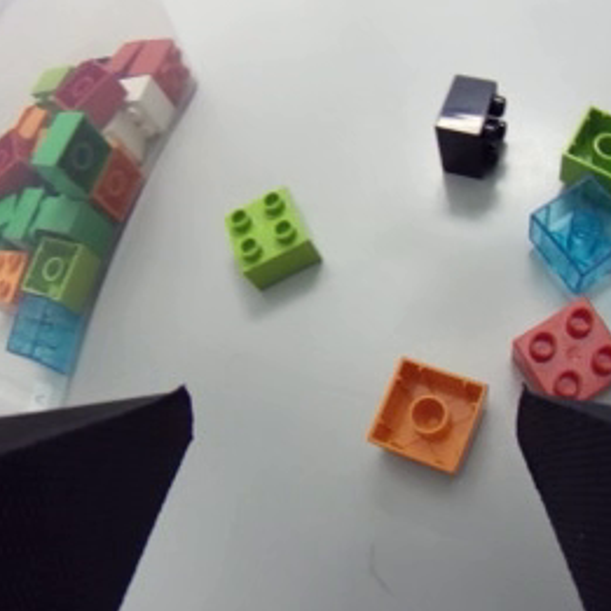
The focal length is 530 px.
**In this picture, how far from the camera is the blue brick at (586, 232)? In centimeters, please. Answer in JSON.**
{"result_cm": 18.2}

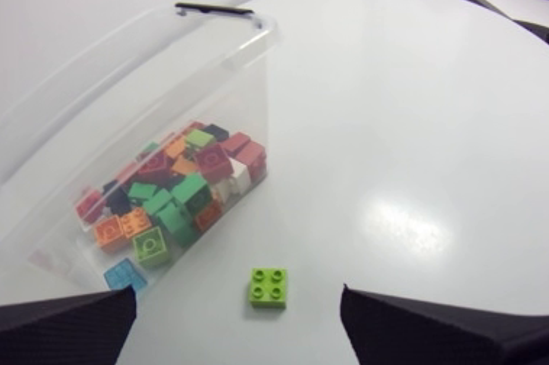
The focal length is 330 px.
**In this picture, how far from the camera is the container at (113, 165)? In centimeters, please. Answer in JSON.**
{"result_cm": 18.8}

